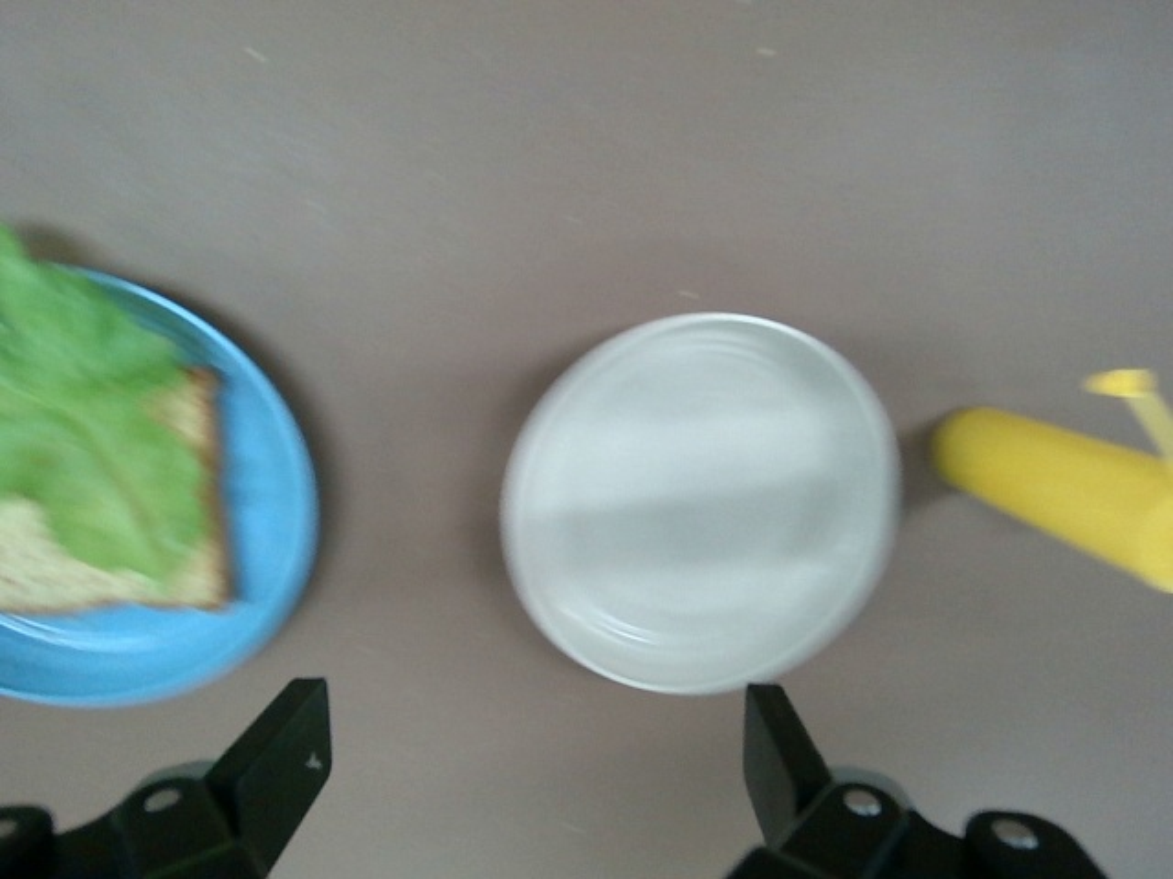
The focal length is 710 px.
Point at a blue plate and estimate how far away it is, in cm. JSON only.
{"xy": [120, 654], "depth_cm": 33.0}
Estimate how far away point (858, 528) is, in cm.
36.9
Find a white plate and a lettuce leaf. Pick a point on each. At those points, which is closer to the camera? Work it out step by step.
White plate: at (702, 495), depth ≈ 35.7 cm
Lettuce leaf: at (116, 480), depth ≈ 28.8 cm
Compare the depths: 28.8 < 35.7
Answer: lettuce leaf
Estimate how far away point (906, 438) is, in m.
0.37
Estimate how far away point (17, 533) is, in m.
0.28
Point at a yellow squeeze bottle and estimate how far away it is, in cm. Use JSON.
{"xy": [1093, 493], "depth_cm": 30.1}
